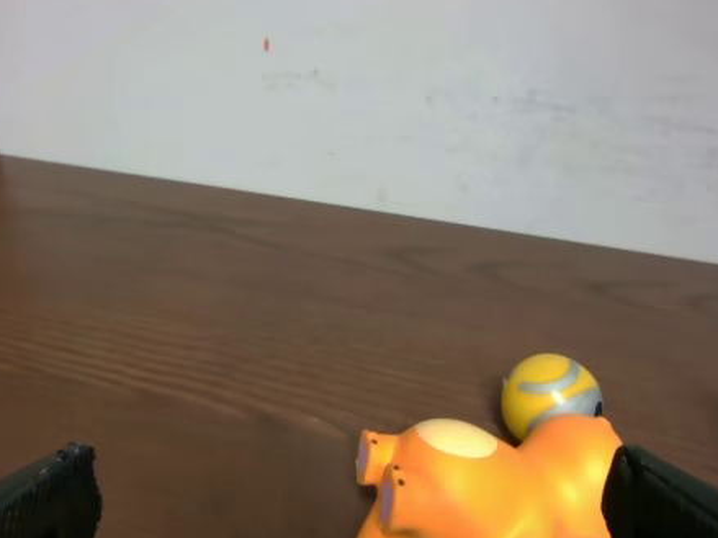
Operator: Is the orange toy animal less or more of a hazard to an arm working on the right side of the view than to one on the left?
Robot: More.
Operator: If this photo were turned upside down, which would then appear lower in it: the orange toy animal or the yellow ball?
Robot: The yellow ball.
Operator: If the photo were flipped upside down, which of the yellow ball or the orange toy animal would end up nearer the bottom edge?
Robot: The yellow ball.
